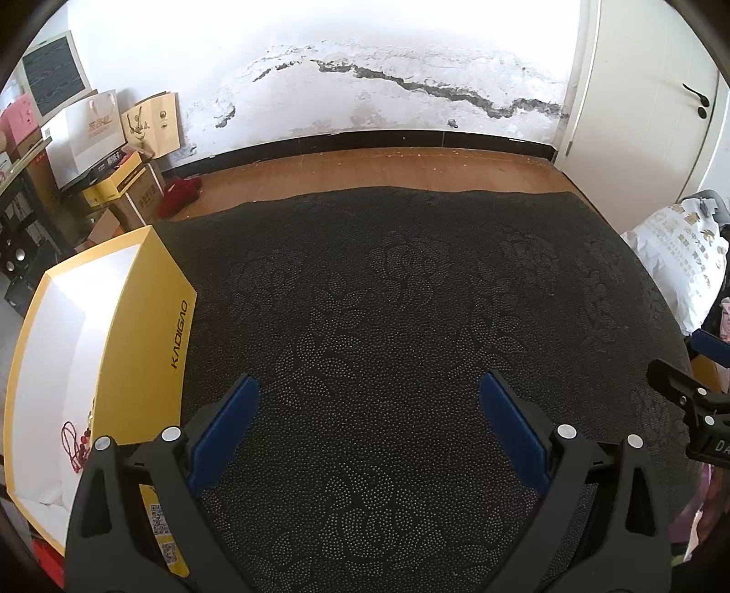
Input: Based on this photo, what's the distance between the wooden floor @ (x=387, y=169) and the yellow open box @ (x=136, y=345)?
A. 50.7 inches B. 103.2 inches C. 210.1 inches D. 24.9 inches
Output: A.
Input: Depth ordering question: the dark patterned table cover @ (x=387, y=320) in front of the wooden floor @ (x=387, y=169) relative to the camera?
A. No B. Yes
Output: B.
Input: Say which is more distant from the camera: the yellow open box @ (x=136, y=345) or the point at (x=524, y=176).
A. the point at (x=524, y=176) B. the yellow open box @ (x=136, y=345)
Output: A.
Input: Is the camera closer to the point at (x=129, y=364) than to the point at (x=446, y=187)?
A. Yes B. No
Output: A.
